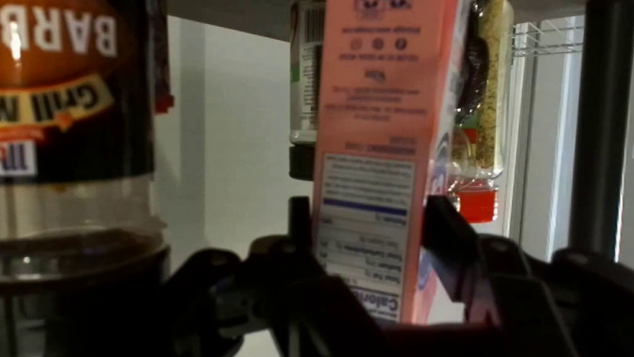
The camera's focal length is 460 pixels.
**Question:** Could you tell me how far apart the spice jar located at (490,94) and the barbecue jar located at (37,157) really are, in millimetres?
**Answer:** 269 mm

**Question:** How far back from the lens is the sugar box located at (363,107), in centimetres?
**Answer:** 15.5 cm

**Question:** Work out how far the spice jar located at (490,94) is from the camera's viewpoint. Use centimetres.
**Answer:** 29.5 cm

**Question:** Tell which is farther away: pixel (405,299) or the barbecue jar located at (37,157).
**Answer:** pixel (405,299)

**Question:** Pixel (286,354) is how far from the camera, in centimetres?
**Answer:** 11.5 cm

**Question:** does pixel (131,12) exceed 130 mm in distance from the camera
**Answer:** no

